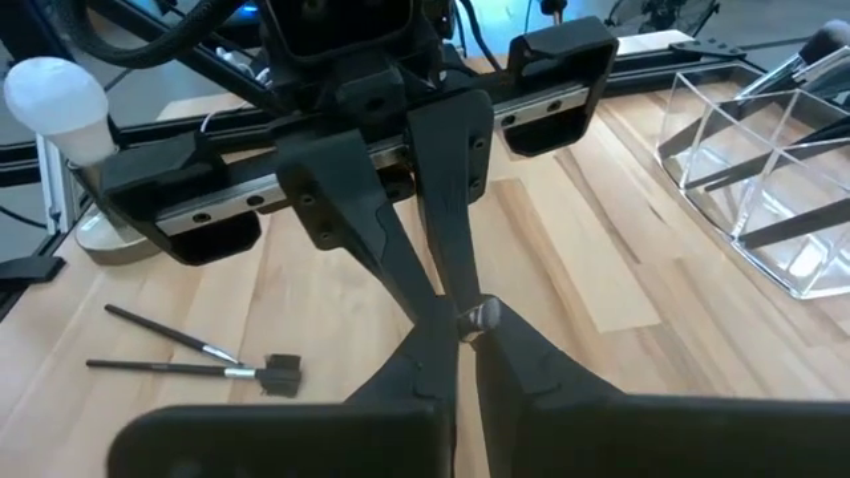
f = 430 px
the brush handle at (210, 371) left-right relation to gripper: left
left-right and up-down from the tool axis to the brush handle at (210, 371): left: 14.4 cm, then down: 11.7 cm
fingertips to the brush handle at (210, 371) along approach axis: 12.9 cm
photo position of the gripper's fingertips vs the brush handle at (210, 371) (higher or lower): higher
